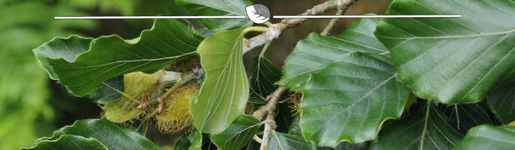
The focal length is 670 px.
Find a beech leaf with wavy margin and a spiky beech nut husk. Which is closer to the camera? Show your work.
Beech leaf with wavy margin: pixel (115, 54), depth ~ 26.4 cm
Spiky beech nut husk: pixel (135, 94), depth ~ 31.1 cm
Comparison: 26.4 < 31.1
Closer to the camera: beech leaf with wavy margin
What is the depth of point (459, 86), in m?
0.24
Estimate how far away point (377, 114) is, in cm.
26.0
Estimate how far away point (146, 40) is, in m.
0.27
